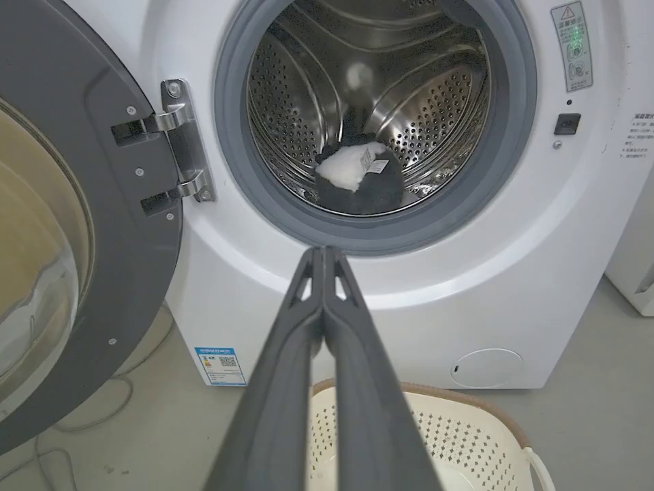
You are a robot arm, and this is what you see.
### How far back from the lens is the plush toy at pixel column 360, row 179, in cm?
The depth of the plush toy at pixel column 360, row 179 is 49.4 cm.

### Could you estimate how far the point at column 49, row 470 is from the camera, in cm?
The depth of the point at column 49, row 470 is 55.3 cm.

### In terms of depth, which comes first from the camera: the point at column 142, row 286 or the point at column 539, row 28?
Between the point at column 142, row 286 and the point at column 539, row 28, the one closer to the camera is the point at column 539, row 28.

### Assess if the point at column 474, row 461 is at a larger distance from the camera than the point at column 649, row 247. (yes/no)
no

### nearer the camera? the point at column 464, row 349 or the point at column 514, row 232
Of the point at column 514, row 232 and the point at column 464, row 349, the one nearer the lens is the point at column 514, row 232.

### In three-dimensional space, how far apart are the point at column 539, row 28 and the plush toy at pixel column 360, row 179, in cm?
Measured point to point, the point at column 539, row 28 and the plush toy at pixel column 360, row 179 are 27.0 cm apart.

